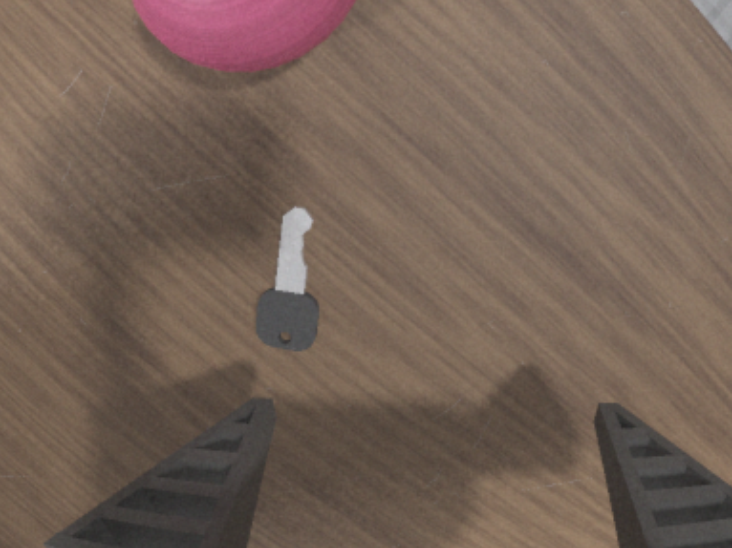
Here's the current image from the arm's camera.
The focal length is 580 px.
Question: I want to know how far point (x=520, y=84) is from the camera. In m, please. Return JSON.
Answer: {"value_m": 0.150}

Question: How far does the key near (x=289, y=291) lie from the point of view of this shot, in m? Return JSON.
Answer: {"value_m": 0.169}

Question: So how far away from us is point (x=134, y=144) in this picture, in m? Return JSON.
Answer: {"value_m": 0.163}

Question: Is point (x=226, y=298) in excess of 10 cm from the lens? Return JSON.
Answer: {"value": true}

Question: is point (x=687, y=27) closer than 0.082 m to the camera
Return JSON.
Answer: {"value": false}

